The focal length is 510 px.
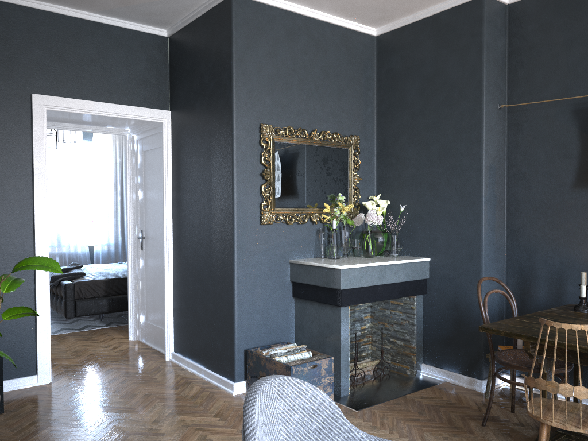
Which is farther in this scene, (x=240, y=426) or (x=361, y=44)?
(x=361, y=44)

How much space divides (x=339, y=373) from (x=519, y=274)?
5.17 feet

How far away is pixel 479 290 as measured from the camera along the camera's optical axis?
3226mm

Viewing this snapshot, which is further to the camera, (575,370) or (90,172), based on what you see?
(90,172)

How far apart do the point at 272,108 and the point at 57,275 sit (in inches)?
145

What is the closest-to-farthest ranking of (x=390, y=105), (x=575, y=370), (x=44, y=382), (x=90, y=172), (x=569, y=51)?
(x=575, y=370) < (x=569, y=51) < (x=44, y=382) < (x=390, y=105) < (x=90, y=172)

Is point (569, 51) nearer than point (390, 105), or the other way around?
point (569, 51)

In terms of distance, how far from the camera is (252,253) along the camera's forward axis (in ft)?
12.7

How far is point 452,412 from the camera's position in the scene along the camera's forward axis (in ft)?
11.2

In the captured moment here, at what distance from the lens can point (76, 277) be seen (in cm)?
611

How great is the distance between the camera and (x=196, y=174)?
4.25 meters

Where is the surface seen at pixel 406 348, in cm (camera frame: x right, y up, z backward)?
(95, -101, -428)

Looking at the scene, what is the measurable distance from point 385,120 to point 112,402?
319 centimetres

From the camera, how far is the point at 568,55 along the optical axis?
11.7 ft

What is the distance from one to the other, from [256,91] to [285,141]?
44 centimetres

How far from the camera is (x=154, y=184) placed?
5045mm

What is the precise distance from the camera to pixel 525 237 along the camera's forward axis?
386 cm

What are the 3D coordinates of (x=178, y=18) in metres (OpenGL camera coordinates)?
(-0.98, 1.78, -4.32)

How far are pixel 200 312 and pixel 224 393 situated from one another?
0.73 metres

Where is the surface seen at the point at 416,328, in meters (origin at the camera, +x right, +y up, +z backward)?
(1.01, -0.83, -4.22)

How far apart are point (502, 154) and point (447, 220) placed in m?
0.65

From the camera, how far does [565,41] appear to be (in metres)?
3.60

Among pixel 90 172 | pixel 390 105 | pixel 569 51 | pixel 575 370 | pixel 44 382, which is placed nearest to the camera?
pixel 575 370
